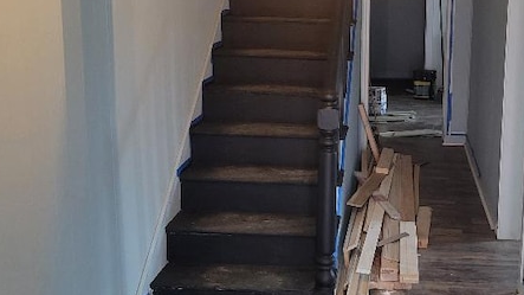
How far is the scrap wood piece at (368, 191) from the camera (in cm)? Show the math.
Endpoints: (380, 173), (351, 208)
Real span ≈ 29.3 cm
Apparent span = √((380 - 351)² + (208 - 173)²) = 45 px
Focal length ≈ 720 px
Distance = focal length × real span / apparent span = 720 × 29.3 / 45 = 468.8 cm
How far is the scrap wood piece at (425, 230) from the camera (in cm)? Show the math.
Endpoints: (424, 205), (421, 249)
Real span ≈ 28.8 cm
Apparent span = √((424 - 421)² + (249 - 205)²) = 44 px
Distance = focal length × real span / apparent span = 720 × 28.8 / 44 = 471.3 cm
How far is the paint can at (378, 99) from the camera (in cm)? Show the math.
Endpoints: (378, 86), (378, 116)
Real span ≈ 36.5 cm
Apparent span = 116 - 86 = 30 px
Distance = focal length × real span / apparent span = 720 × 36.5 / 30 = 876.0 cm
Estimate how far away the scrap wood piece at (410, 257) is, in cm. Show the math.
Endpoints: (408, 221), (408, 285)
Real span ≈ 35.4 cm
Apparent span = 285 - 221 = 64 px
Distance = focal length × real span / apparent span = 720 × 35.4 / 64 = 398.2 cm
